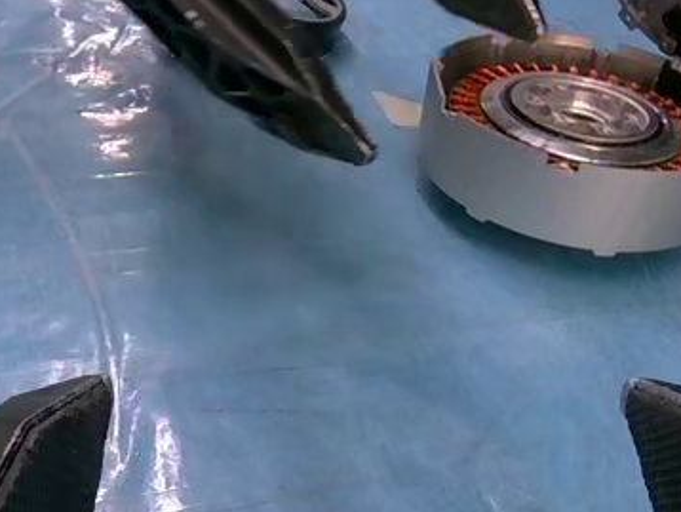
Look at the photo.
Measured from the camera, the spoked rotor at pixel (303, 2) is 31 cm away.
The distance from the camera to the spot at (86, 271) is 19 cm.
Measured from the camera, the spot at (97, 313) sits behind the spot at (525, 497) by 3 cm.
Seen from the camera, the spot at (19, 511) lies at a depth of 7 cm.
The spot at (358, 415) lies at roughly 17 cm from the camera.
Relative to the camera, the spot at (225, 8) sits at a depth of 17 cm.
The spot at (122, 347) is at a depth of 17 cm.
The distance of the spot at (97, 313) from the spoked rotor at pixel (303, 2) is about 18 cm.
